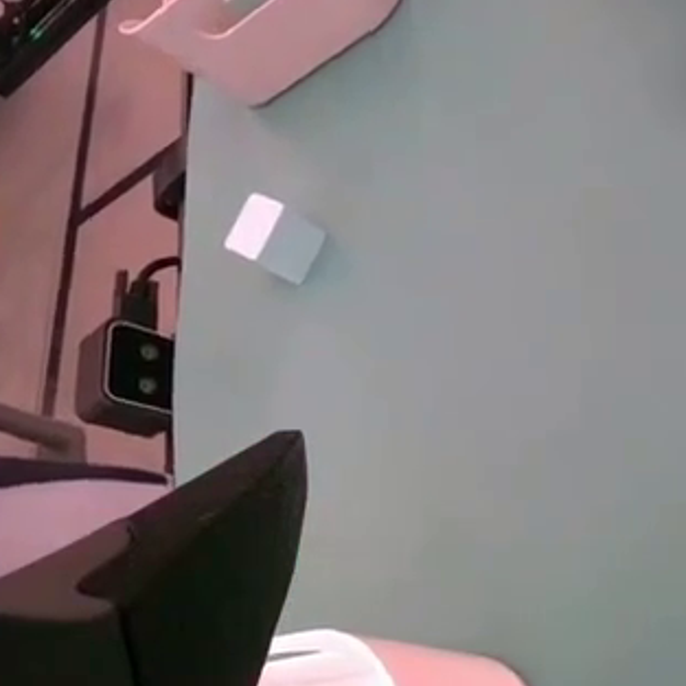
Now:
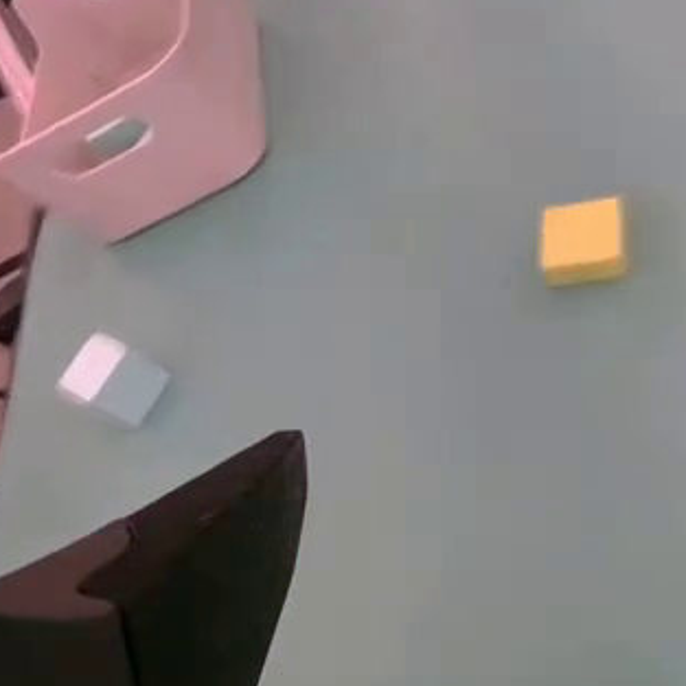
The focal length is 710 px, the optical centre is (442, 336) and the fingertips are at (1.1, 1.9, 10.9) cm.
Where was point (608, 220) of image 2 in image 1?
out of view
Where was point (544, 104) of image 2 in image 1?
out of view
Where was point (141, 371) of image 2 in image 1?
[298, 230]
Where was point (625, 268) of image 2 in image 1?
out of view
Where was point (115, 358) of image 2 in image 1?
[272, 218]
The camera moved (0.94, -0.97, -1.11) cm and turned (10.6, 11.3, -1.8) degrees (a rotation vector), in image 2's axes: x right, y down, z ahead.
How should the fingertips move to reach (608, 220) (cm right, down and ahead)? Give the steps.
Match in image 1: out of view, so can't triangulate
Estimated depth ≈ 26.6 cm
Right of the camera = (x - centre x) · depth / focal length = (608 - 442) · 26.6 / 710 = 6.2 cm
Down from the camera = (y - centre y) · depth / focal length = (220 - 336) · 26.6 / 710 = -4.3 cm
Offset = (right, down, depth) - fingertips = (6.2, -4.3, 26.6) - (1.1, 1.9, 10.9) = (5.1, -6.2, 15.7) cm
If I closed now, would that point be between the fingertips? no
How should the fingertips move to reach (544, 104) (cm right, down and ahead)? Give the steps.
Match in image 1: out of view, so can't triangulate
Estimated depth ≈ 32.8 cm
Right of the camera = (x - centre x) · depth / focal length = (544 - 442) · 32.8 / 710 = 4.7 cm
Down from the camera = (y - centre y) · depth / focal length = (104 - 336) · 32.8 / 710 = -10.7 cm
Offset = (right, down, depth) - fingertips = (4.7, -10.7, 32.8) - (1.1, 1.9, 10.9) = (3.6, -12.6, 21.9) cm
If I closed now, would that point be between the fingertips? no
